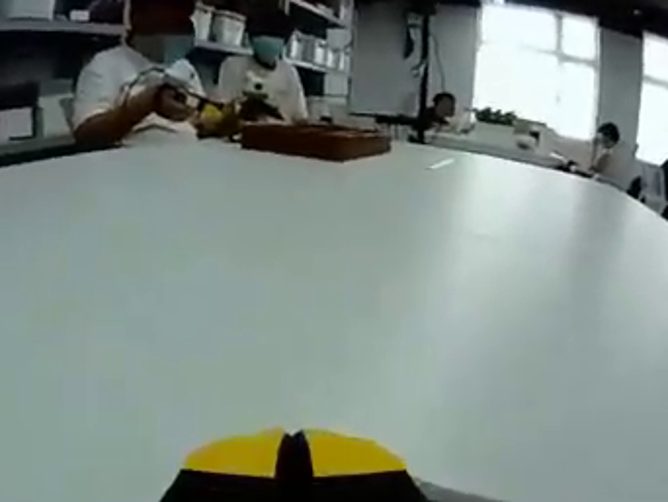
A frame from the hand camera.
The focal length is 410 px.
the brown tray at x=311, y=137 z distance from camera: 83.1 cm
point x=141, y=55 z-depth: 109.1 cm
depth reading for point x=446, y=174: 82.2 cm
